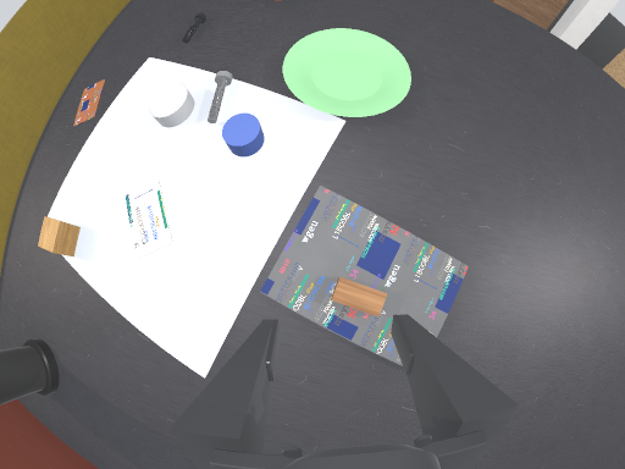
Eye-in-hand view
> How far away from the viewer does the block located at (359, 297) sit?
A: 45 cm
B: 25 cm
B
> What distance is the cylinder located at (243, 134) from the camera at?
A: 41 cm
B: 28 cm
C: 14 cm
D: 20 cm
B
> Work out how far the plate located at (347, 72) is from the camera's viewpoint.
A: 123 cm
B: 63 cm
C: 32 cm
C
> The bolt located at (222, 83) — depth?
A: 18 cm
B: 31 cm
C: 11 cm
B
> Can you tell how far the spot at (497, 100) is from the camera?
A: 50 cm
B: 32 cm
B
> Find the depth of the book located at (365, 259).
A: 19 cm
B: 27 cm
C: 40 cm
B
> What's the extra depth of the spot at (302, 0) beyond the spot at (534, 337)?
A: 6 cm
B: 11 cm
B
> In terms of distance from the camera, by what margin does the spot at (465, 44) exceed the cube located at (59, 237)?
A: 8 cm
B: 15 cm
A
